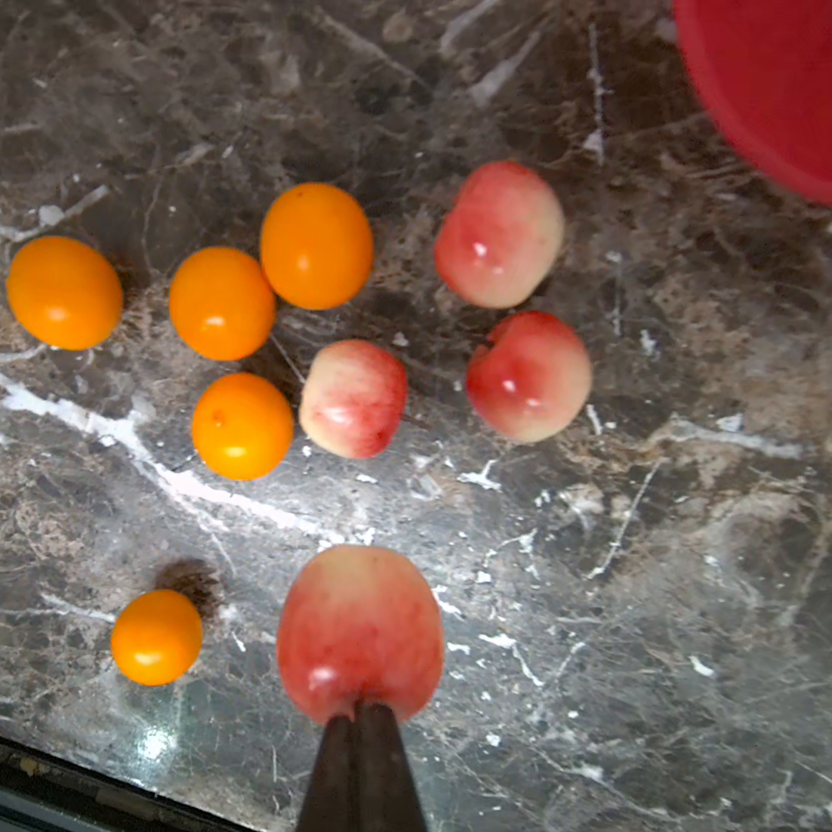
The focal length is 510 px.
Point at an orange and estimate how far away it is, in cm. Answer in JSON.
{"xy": [63, 284], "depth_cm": 15.7}
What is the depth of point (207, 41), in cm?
16.0
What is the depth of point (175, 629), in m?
0.19
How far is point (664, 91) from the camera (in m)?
0.15
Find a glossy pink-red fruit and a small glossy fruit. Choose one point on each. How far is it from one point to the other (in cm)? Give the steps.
Glossy pink-red fruit: at (359, 633), depth ~ 9.4 cm
Small glossy fruit: at (531, 378), depth ~ 14.0 cm
Difference in the image plane ~ 6.9 cm
Depth difference = 14.0 - 9.4 = 4.6 cm
Straight-line distance = sqrt(difference in the image plane**2 + depth difference**2) = sqrt(6.9**2 + 4.6**2) = 8.3 cm
